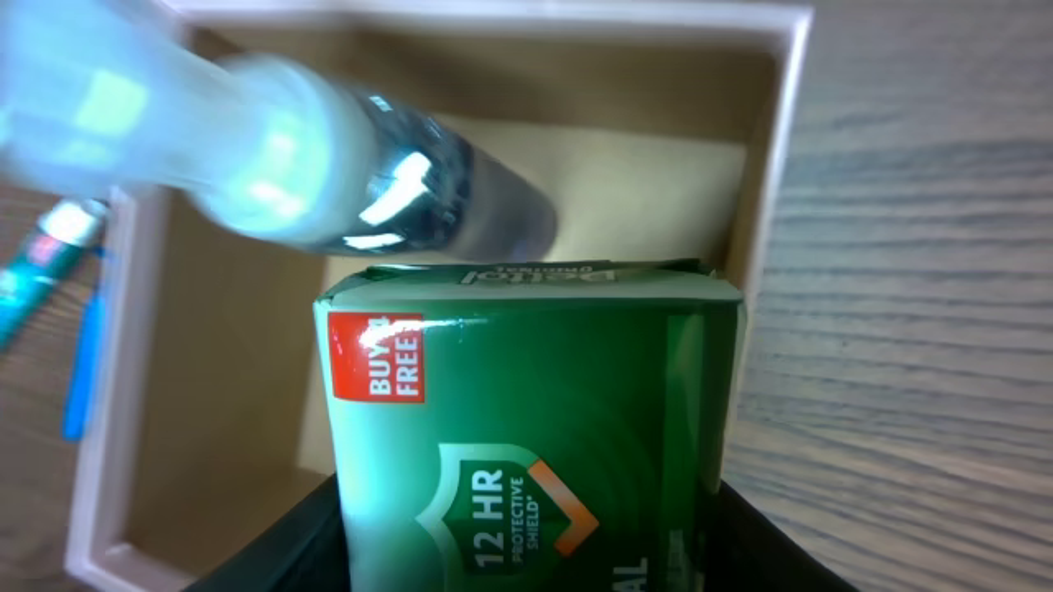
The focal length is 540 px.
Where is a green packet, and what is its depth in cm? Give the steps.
Pixel: (528, 379)
Edges: (333, 431), (725, 424)
Apparent span = √((725 - 333)² + (431 - 424)²) = 392 px
Actual span ≈ 4.8 cm
Depth = focal length · actual span / apparent span = 540 · 4.8 / 392 = 6.6 cm
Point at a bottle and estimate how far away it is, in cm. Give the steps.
Pixel: (323, 170)
Edges: (256, 237), (295, 63)
Apparent span = √((295 - 256)² + (237 - 63)²) = 178 px
Actual span ≈ 4.0 cm
Depth = focal length · actual span / apparent span = 540 · 4.0 / 178 = 12.1 cm
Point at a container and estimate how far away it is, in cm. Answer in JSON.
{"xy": [622, 97], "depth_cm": 17.5}
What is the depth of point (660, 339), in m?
0.062
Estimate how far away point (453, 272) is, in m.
0.077
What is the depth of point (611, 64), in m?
0.146
